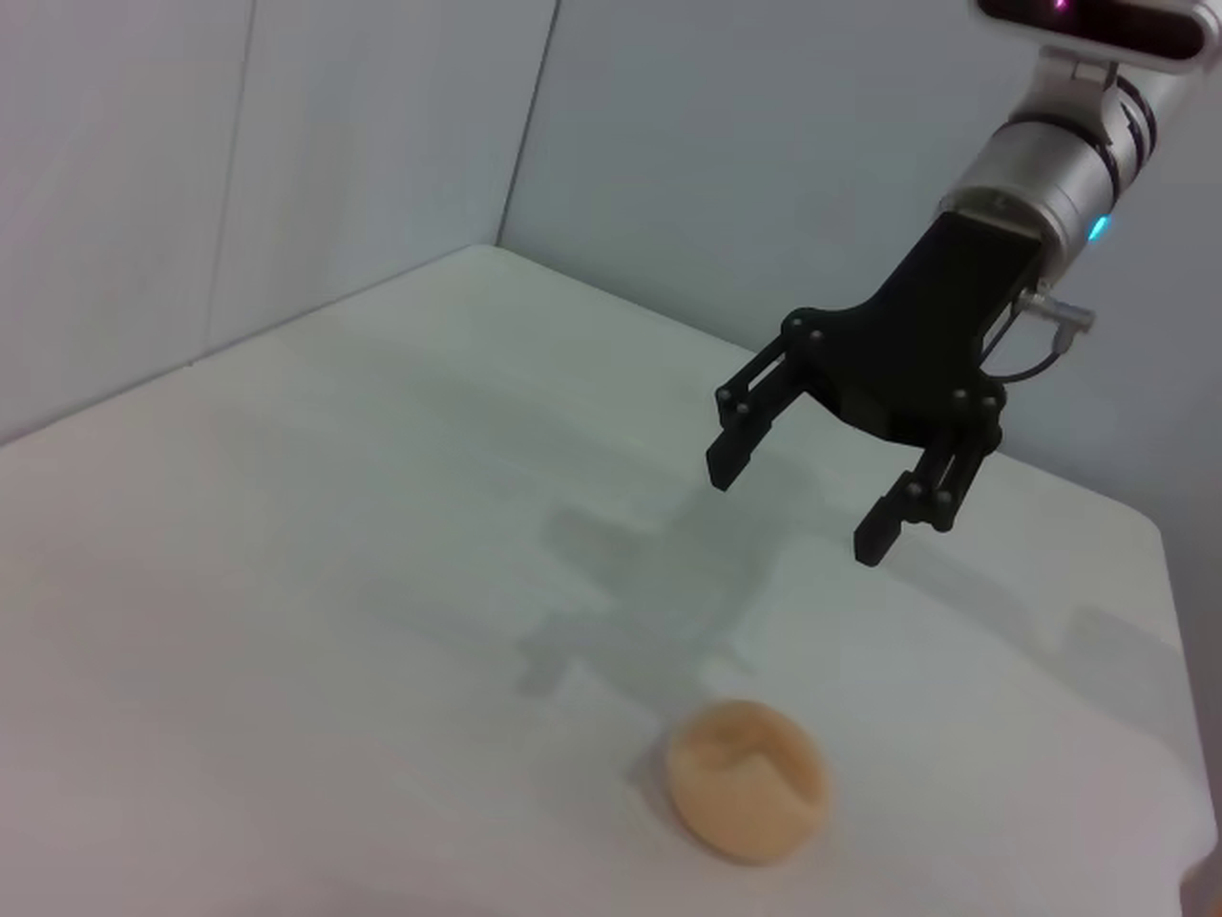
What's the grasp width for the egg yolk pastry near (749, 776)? Probably around 7 cm.
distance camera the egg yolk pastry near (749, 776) Maybe 48 cm.
